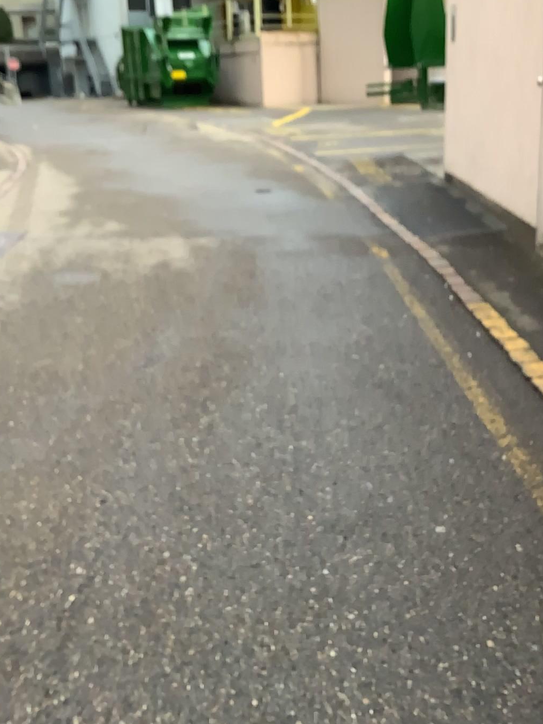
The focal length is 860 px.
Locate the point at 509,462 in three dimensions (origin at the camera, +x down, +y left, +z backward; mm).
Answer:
(341, -807, -2926)

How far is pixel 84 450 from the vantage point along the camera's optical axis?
3045 mm

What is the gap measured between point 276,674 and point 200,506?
2.53 feet

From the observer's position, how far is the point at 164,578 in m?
2.33

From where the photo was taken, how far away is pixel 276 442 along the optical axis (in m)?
3.07

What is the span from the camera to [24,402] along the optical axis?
3441mm

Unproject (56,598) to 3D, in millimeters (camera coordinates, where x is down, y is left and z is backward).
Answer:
(599, 545, -2253)

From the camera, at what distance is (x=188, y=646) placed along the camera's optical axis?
6.82 ft

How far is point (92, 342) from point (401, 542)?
2.08 metres

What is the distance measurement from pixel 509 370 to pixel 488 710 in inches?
80.2

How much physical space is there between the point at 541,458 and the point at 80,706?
1.74 metres

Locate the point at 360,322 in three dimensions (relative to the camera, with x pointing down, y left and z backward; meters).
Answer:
(-0.20, -0.45, -4.27)

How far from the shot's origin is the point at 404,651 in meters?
2.06

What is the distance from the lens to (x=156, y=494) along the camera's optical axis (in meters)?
2.75

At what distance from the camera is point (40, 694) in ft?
6.33

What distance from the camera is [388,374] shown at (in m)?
3.66

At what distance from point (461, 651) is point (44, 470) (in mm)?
1510
